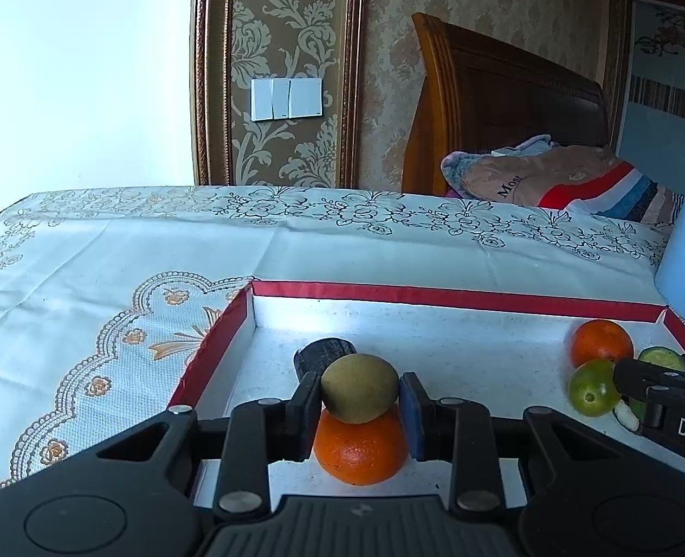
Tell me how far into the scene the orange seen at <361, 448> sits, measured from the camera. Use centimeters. 15.6 centimeters.
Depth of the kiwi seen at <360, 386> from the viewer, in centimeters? 14.1 centimeters.
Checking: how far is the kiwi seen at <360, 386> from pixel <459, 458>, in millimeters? 70 millimeters.
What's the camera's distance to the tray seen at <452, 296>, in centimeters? 25.7 centimeters.
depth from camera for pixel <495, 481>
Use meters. 0.063 meters.
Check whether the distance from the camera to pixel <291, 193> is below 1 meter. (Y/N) Y.
